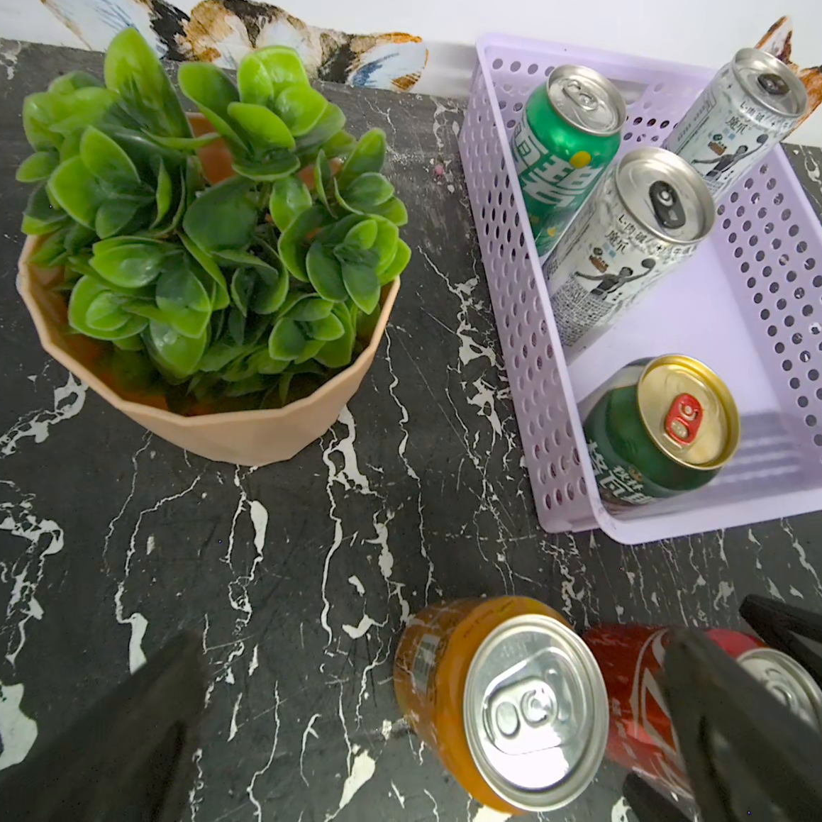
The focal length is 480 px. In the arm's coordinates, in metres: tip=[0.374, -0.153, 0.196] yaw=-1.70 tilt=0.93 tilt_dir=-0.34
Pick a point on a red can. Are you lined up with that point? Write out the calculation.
Red can: pixel (630, 693)
Spot straight below the gripper: (353, 633)
Offset right in the picture ~ 0.120 m
Offset up in the picture ~ -0.023 m
Picture right, in the arm's axes = (cos(yaw), sin(yaw)) = (cos(-1.70), sin(-1.70)) = (-0.129, -0.992)
Picture up, in the arm's axes = (-sin(yaw), cos(yaw)) = (0.992, -0.129)
Move = offset right * picture right + offset up * picture up = 0.120 * (-0.129, -0.992) + (-0.023) * (0.992, -0.129) = (-0.038, -0.116) m
Goal = tip + move = (0.374, -0.153) + (-0.038, -0.116) = (0.336, -0.269) m
Distance to move = sqrt((-0.038)**2 + (-0.116)**2) = 0.122 m
Lined up (within 0.02 m)? 0.122 >= 0.02, so no
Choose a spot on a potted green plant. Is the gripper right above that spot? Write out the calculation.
Potted green plant: pixel (211, 265)
Spot straight below the gripper: (353, 633)
Offset right in the picture ~ -0.068 m
Offset up in the picture ~ 0.107 m
Picture right, in the arm's axes = (cos(yaw), sin(yaw)) = (cos(-1.70), sin(-1.70)) = (-0.129, -0.992)
Picture up, in the arm's axes = (-sin(yaw), cos(yaw)) = (0.992, -0.129)
Move = offset right * picture right + offset up * picture up = -0.068 * (-0.129, -0.992) + 0.107 * (0.992, -0.129) = (0.115, 0.054) m
Goal = tip + move = (0.374, -0.153) + (0.115, 0.054) = (0.489, -0.099) m
Distance to move = sqrt(0.115**2 + 0.054**2) = 0.127 m
Lined up (within 0.02 m)? 0.127 >= 0.02, so no
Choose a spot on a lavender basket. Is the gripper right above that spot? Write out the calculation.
Lavender basket: pixel (756, 316)
Spot straight below the gripper: (353, 633)
Offset right in the picture ~ 0.325 m
Offset up in the picture ~ 0.227 m
Picture right, in the arm's axes = (cos(yaw), sin(yaw)) = (cos(-1.70), sin(-1.70)) = (-0.129, -0.992)
Picture up, in the arm's axes = (-sin(yaw), cos(yaw)) = (0.992, -0.129)
Move = offset right * picture right + offset up * picture up = 0.325 * (-0.129, -0.992) + 0.227 * (0.992, -0.129) = (0.183, -0.352) m
Goal = tip + move = (0.374, -0.153) + (0.183, -0.352) = (0.557, -0.505) m
Distance to move = sqrt(0.183**2 + (-0.352)**2) = 0.397 m
Lined up (within 0.02 m)? 0.397 >= 0.02, so no
